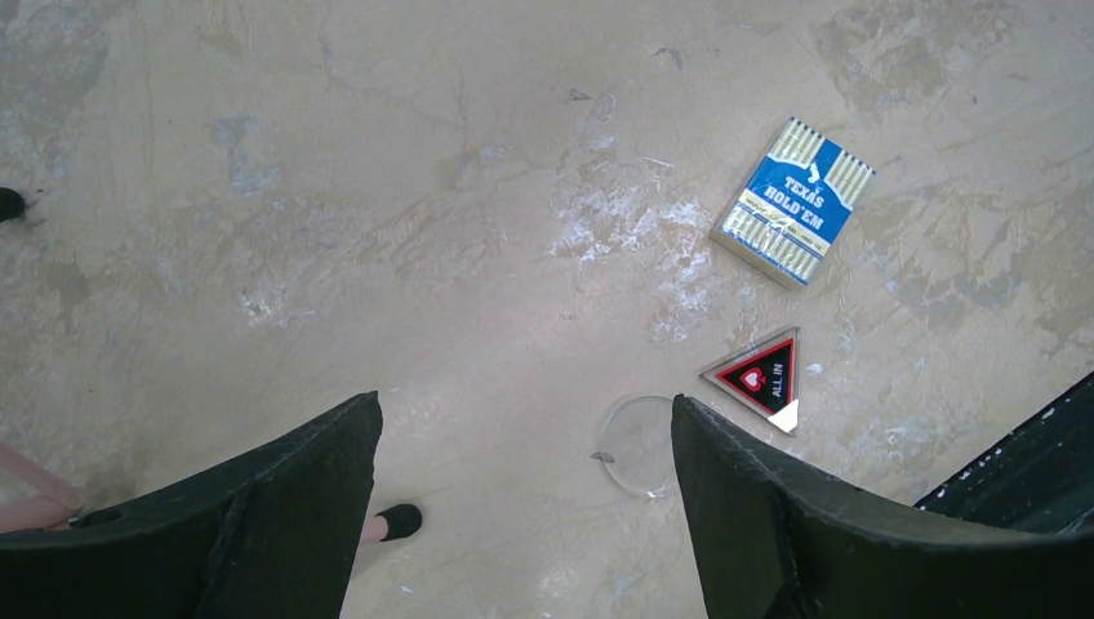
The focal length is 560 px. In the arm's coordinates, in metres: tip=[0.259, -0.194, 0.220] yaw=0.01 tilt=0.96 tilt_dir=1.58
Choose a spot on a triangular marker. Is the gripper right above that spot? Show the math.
Triangular marker: at (754, 374)
Going straight down, the gripper lands at: (537, 391)
Error right in the image: about 0.137 m
Error up in the image: about 0.012 m
Image right, in the arm's axes = (cos(yaw), sin(yaw)) = (cos(0.01), sin(0.01)) = (1.000, 0.010)
Image up, in the arm's axes = (-sin(yaw), cos(yaw)) = (-0.010, 1.000)
Move = error right * image right + error up * image up = 0.137 * (1.000, 0.010) + 0.012 * (-0.010, 1.000) = (0.137, 0.013) m
New position = tip + move = (0.259, -0.194) + (0.137, 0.013) = (0.396, -0.181) m
Length of the move = sqrt(0.137^2 + 0.013^2) = 0.138 m
Lined up (within 0.02 m)? 0.138 >= 0.02, so no
